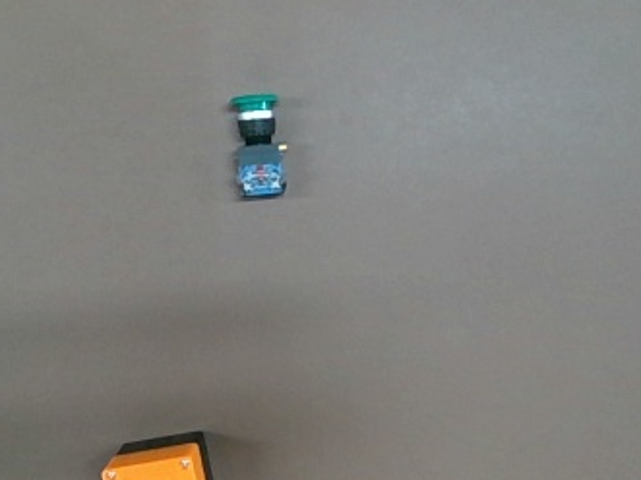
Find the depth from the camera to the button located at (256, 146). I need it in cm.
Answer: 58.2
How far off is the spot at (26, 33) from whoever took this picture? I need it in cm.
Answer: 60.5
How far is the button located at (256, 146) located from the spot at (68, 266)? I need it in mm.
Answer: 188
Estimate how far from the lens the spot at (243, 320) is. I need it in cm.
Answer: 62.0
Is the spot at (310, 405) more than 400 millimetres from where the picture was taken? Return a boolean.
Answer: True
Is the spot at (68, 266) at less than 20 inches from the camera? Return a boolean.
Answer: False
